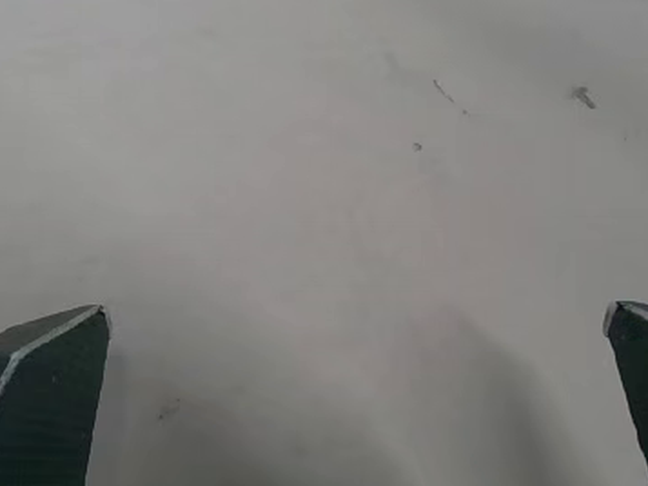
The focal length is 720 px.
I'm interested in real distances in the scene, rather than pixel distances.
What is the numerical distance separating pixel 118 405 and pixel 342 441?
3.7 centimetres

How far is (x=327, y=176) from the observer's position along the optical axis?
0.516ft

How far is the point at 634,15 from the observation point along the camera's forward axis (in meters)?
0.222

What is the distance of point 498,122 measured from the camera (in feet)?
0.584

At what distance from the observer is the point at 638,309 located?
0.311 ft

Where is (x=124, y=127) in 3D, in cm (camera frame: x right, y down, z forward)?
(-4.4, -2.5, 16.0)

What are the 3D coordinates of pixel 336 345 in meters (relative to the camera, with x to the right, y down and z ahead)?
(0.002, 0.018, 0.128)

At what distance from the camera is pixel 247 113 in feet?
0.553

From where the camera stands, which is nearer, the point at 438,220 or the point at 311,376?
the point at 311,376

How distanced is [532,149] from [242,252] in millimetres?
76

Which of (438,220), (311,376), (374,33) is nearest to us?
(311,376)

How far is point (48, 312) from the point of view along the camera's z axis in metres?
0.124

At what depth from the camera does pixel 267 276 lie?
5.38 inches

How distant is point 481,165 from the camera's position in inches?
6.54

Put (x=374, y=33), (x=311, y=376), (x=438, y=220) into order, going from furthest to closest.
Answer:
(x=374, y=33)
(x=438, y=220)
(x=311, y=376)

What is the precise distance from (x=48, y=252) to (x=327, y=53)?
0.300ft

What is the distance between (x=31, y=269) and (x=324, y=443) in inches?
2.44

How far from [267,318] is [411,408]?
0.030 m

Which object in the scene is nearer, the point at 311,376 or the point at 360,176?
the point at 311,376

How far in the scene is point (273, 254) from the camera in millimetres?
140

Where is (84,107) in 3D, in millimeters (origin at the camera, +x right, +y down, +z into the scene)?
(-54, -30, 163)

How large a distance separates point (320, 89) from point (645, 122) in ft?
0.268
